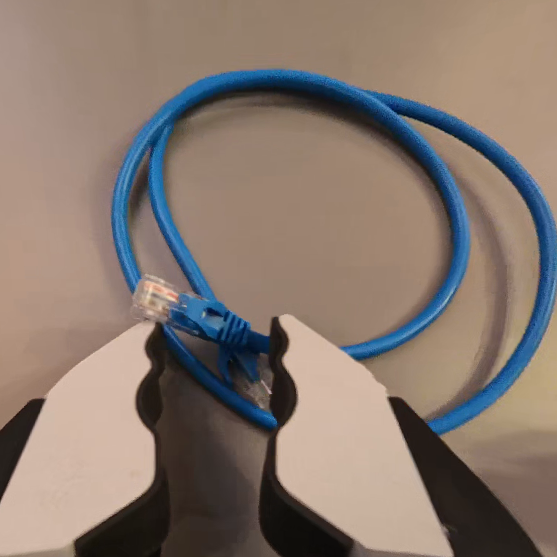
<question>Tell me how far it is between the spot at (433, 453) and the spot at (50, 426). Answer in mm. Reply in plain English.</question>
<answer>A string stretched from the spot at (433, 453) to the spot at (50, 426) would measure 77 mm.</answer>
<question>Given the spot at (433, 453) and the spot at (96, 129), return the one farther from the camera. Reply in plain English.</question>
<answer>Of the spot at (433, 453) and the spot at (96, 129), the more remote from the camera is the spot at (96, 129).</answer>
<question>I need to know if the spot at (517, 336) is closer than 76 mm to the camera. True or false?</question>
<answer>false</answer>
